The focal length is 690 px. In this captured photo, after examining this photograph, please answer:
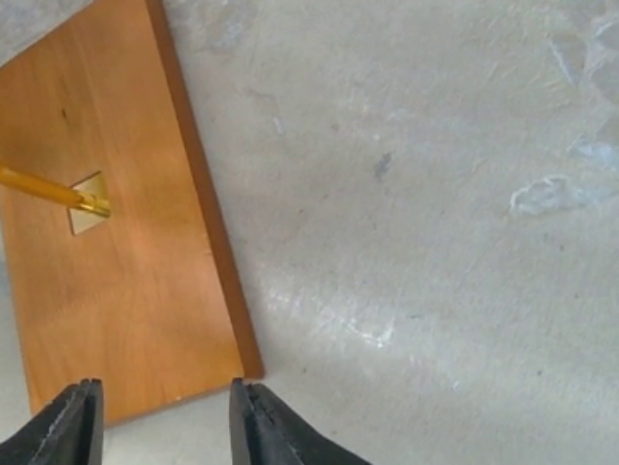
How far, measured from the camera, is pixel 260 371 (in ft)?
0.967

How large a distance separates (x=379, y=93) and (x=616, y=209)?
0.101m

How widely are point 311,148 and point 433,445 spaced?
5.20 inches

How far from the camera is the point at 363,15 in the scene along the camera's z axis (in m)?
0.315

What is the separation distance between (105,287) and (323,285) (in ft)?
0.339

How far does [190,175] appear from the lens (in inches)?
12.22

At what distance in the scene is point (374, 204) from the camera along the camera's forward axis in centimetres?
29.6

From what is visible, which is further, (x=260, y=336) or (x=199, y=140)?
(x=199, y=140)

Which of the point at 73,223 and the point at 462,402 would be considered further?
the point at 73,223

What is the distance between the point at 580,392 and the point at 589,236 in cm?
5.4

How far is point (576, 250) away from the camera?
0.870ft

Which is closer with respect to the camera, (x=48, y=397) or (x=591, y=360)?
(x=591, y=360)

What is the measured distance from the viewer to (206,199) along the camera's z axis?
313 mm

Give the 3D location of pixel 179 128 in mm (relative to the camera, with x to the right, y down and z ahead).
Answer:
(-61, -48, 318)

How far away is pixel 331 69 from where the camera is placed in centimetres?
31.6

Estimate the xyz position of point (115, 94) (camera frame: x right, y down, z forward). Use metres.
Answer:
(-0.097, -0.069, 0.336)

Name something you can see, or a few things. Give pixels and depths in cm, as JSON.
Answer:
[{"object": "tabletop", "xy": [508, 183], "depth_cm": 27.8}]

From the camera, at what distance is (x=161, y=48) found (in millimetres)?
335
